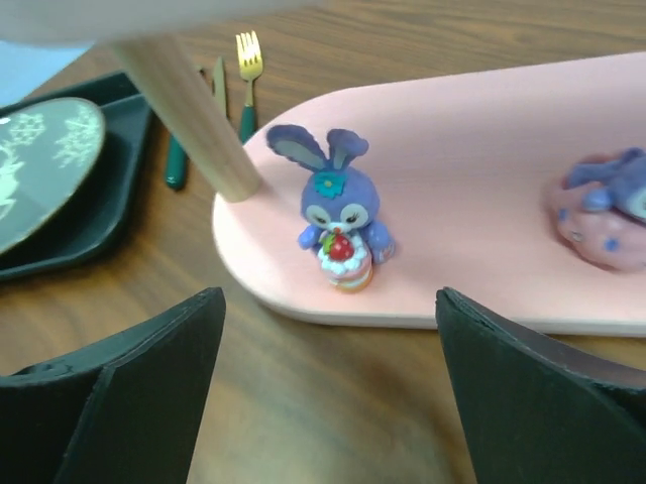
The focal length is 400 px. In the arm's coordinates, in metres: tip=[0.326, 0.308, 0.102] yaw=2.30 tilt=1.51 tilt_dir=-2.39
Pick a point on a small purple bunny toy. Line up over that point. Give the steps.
Small purple bunny toy: at (339, 199)
Spot straight below the gripper: (366, 366)
Error right in the picture ≈ 0.005 m, ignoring height (the point only appears left of the landing spot because of the viewpoint)
Error up in the picture ≈ 0.046 m
Picture right, in the arm's axes = (cos(yaw), sin(yaw)) = (cos(2.30), sin(2.30)) = (-0.666, 0.746)
Picture up, in the arm's axes = (-sin(yaw), cos(yaw)) = (-0.746, -0.666)
Move = error right × picture right + error up × picture up = 0.005 × (-0.666, 0.746) + 0.046 × (-0.746, -0.666) = (-0.038, -0.027) m
New position = tip + move = (0.326, 0.308) + (-0.038, -0.027) = (0.288, 0.281) m
Length of the move = √((-0.038)² + (-0.027)²) = 0.047 m
Already lined up (within 0.02 m)? 0.047 ≥ 0.02, so no
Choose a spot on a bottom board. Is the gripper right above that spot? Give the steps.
Bottom board: at (467, 146)
Spot straight below the gripper: (366, 366)
Error right in the picture ≈ 0.073 m
Error up in the picture ≈ 0.117 m
Picture right, in the arm's axes = (cos(yaw), sin(yaw)) = (cos(2.30), sin(2.30)) = (-0.666, 0.746)
Picture up, in the arm's axes = (-sin(yaw), cos(yaw)) = (-0.746, -0.666)
Move = error right × picture right + error up × picture up = 0.073 × (-0.666, 0.746) + 0.117 × (-0.746, -0.666) = (-0.136, -0.023) m
New position = tip + move = (0.326, 0.308) + (-0.136, -0.023) = (0.190, 0.285) m
Length of the move = √((-0.136)² + (-0.023)²) = 0.138 m
Lined up (within 0.02 m)? 0.138 ≥ 0.02, so no
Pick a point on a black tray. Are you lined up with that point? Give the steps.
Black tray: at (88, 226)
Spot straight below the gripper: (366, 366)
Error right in the picture ≈ -0.227 m
Error up in the picture ≈ 0.133 m
Picture right, in the arm's axes = (cos(yaw), sin(yaw)) = (cos(2.30), sin(2.30)) = (-0.666, 0.746)
Picture up, in the arm's axes = (-sin(yaw), cos(yaw)) = (-0.746, -0.666)
Move = error right × picture right + error up × picture up = -0.227 × (-0.666, 0.746) + 0.133 × (-0.746, -0.666) = (0.052, -0.258) m
New position = tip + move = (0.326, 0.308) + (0.052, -0.258) = (0.378, 0.050) m
Length of the move = √(0.052² + (-0.258)²) = 0.263 m
Lined up (within 0.02 m)? 0.263 ≥ 0.02, so no
